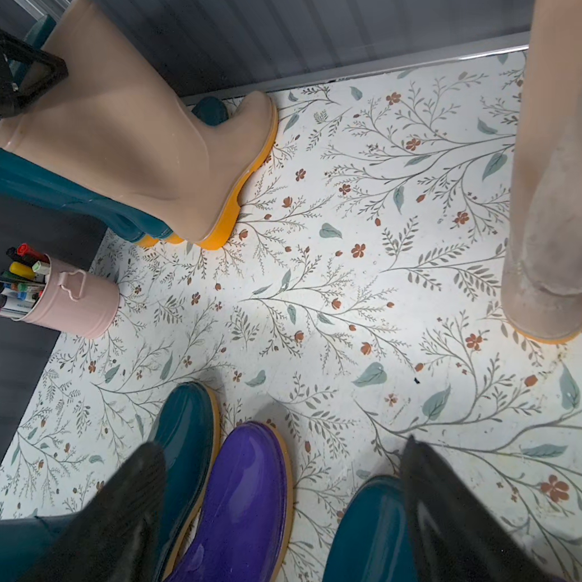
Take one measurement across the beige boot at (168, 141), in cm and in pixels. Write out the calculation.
Physical span ≈ 22.6 cm
Edge pixels: (63, 81), (242, 184)
Apparent span = √((242 - 63)² + (184 - 81)²) = 207 px
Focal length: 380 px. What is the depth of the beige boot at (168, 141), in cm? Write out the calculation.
Distance = focal length × physical span / apparent span = 380 × 22.6 / 207 = 41.5 cm
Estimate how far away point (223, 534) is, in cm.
33.0
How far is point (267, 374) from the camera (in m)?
0.418
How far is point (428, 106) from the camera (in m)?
0.442
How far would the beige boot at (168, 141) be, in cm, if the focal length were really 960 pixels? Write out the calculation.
Distance = focal length × physical span / apparent span = 960 × 22.6 / 207 = 104.8 cm
